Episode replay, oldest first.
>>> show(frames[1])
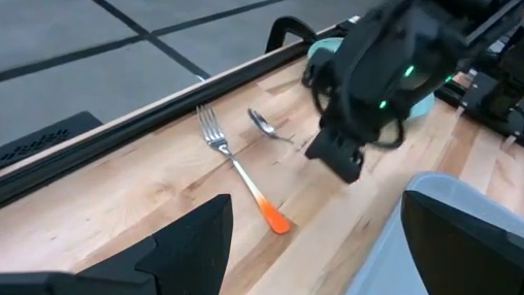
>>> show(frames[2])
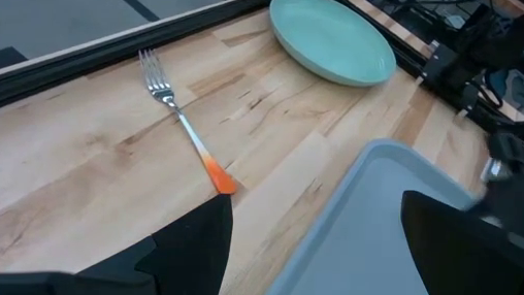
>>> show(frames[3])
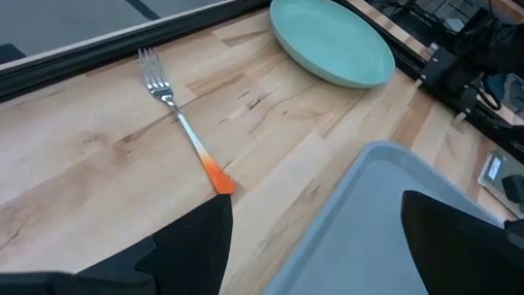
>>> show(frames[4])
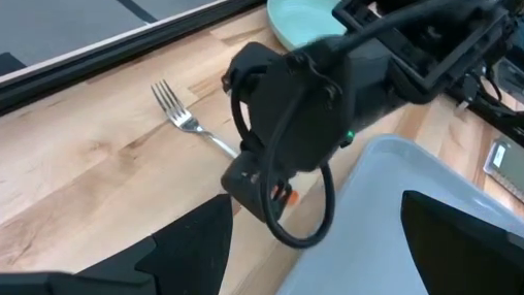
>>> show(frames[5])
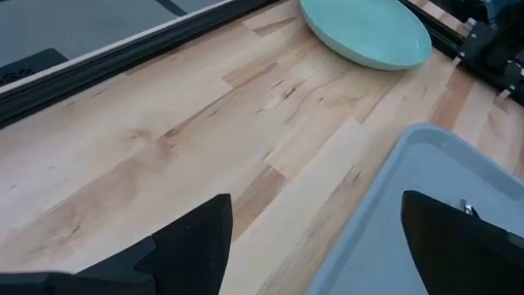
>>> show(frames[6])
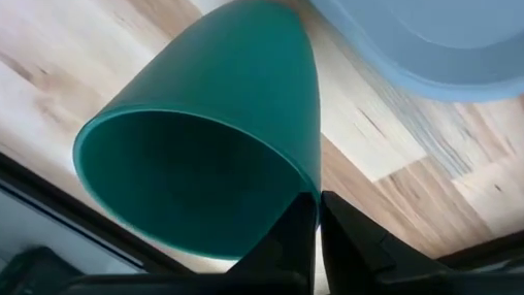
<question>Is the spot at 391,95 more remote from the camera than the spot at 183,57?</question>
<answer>Yes</answer>
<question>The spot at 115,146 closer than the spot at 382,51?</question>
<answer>Yes</answer>
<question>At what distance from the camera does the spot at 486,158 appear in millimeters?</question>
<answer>206 millimetres</answer>
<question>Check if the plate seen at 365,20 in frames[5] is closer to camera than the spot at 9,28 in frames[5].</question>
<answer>Yes</answer>
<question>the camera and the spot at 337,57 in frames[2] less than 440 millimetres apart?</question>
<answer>No</answer>
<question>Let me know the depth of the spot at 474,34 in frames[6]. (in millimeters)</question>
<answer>161 millimetres</answer>
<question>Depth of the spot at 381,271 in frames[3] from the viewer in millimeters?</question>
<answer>362 millimetres</answer>
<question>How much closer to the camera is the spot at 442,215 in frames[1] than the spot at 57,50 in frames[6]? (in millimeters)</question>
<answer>142 millimetres</answer>
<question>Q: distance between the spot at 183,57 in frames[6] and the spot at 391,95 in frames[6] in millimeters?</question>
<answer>135 millimetres</answer>
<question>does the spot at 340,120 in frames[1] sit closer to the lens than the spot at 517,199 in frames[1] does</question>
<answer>Yes</answer>
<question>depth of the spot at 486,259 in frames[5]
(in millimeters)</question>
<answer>64 millimetres</answer>
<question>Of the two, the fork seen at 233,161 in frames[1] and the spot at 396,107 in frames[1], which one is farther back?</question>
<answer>The fork seen at 233,161 in frames[1]</answer>
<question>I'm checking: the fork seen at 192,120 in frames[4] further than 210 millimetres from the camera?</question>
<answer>Yes</answer>
